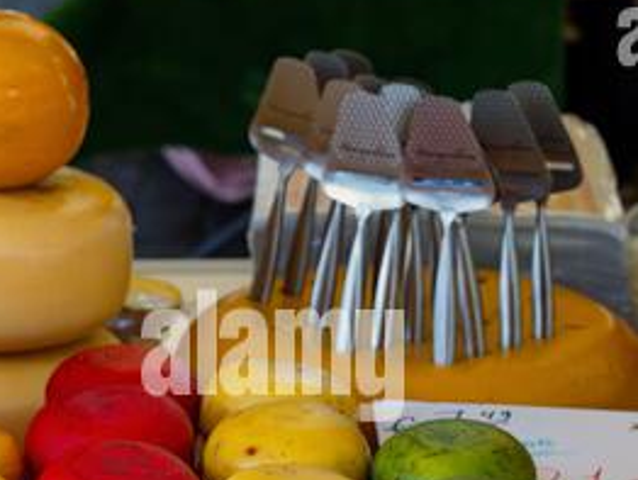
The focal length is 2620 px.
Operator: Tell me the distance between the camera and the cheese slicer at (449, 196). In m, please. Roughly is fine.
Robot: 2.0 meters
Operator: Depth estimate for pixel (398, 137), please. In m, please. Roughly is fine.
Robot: 2.0 meters
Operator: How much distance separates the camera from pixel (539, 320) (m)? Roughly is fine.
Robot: 2.1 meters
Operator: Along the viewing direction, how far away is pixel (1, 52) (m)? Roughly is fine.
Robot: 1.9 meters
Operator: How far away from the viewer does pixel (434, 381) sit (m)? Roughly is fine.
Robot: 2.0 meters
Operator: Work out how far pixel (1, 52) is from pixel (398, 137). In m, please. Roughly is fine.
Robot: 0.3 meters
